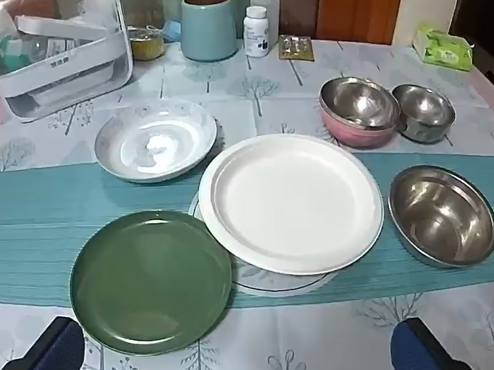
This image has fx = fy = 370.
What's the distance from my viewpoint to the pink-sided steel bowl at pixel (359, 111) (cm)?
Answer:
~51.8 cm.
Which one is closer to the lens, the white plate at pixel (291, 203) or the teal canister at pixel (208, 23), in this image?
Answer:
The white plate.
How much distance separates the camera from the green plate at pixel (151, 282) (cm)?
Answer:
~38.6 cm.
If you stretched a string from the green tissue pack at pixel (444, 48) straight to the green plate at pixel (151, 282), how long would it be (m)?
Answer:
~0.786 m.
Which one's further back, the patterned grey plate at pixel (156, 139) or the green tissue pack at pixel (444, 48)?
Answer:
The green tissue pack.
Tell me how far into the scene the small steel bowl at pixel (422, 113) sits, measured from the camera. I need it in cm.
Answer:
~52.6 cm.
